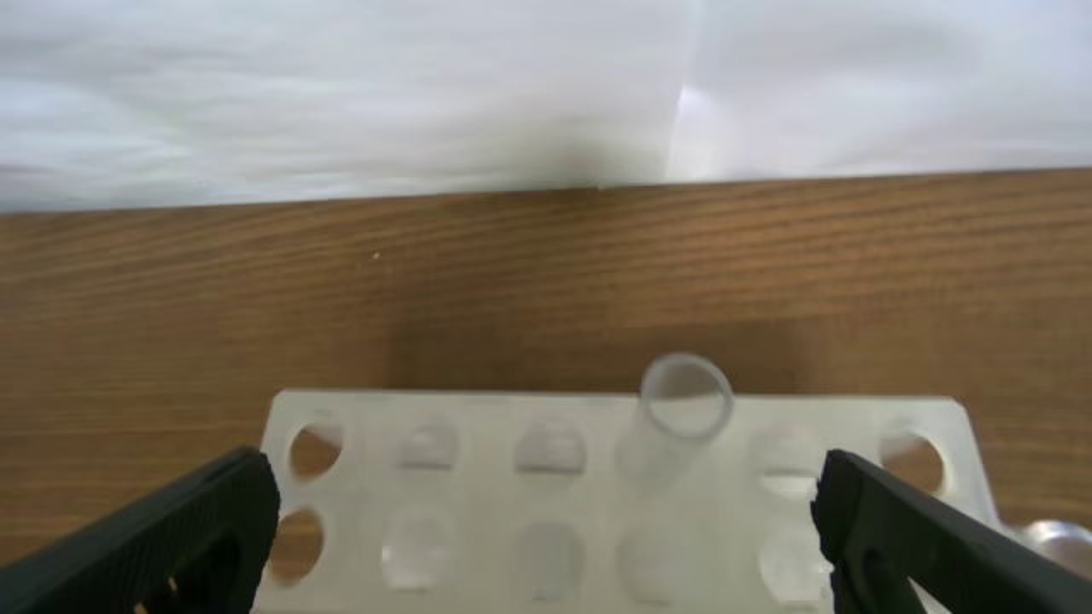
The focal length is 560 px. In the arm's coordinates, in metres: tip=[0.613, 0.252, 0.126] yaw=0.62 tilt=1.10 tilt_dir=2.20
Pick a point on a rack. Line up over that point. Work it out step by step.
Rack: pixel (511, 510)
Going straight down, the gripper lands at: (566, 516)
Offset right in the picture ~ -0.014 m
Offset up in the picture ~ 0.001 m
Picture right, in the arm's axes = (cos(yaw), sin(yaw)) = (cos(0.62), sin(0.62)) = (0.814, 0.581)
Picture up, in the arm's axes = (-sin(yaw), cos(yaw)) = (-0.581, 0.814)
Move = offset right * picture right + offset up * picture up = -0.014 * (0.814, 0.581) + 0.001 * (-0.581, 0.814) = (-0.012, -0.007) m
Goal = tip + move = (0.613, 0.252) + (-0.012, -0.007) = (0.601, 0.245) m
Distance to move = sqrt((-0.012)**2 + (-0.007)**2) = 0.014 m
Lined up already (within 0.02 m)? 0.014 < 0.02, so yes
